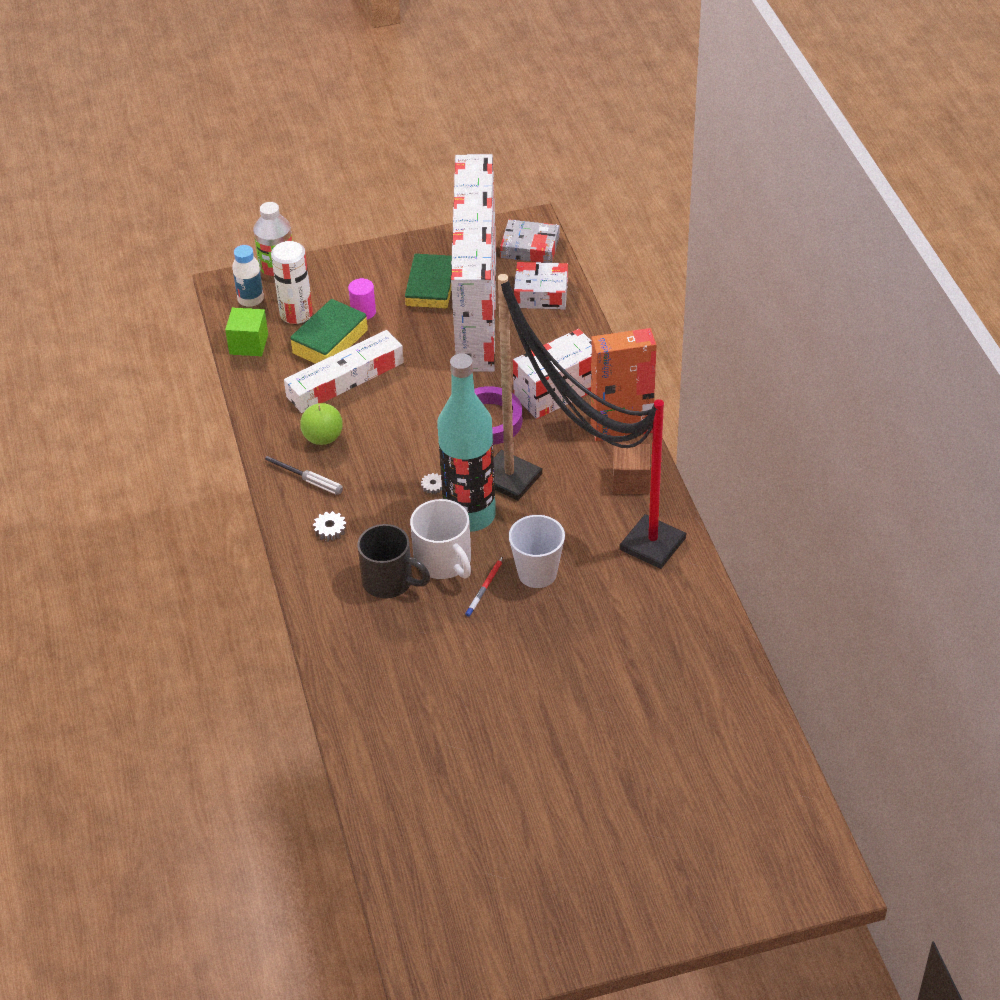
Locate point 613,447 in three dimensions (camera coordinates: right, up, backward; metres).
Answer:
(0.170, 0.079, -3.003)

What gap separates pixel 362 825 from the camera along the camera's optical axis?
8.384 feet

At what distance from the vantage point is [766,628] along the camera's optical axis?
361.8 cm

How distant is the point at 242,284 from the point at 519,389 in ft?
1.64

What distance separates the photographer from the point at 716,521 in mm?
3788

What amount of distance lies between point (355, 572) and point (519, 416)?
370 mm

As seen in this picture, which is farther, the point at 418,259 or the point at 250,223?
the point at 250,223

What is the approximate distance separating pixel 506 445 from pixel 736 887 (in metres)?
0.76

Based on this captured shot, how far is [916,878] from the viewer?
122.66 inches

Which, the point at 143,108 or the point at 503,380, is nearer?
the point at 503,380

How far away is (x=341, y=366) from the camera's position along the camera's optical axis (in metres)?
3.08

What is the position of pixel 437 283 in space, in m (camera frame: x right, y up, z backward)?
(-0.101, 0.349, -3.232)

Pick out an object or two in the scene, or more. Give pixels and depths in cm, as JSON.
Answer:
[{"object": "box", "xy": [623, 375], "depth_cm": 292.2}, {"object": "mug", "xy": [388, 562], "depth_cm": 275.9}]

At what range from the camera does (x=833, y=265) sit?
288.5cm

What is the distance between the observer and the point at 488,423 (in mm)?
2771

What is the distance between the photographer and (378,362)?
3.10 metres

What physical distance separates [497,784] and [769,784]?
350 millimetres
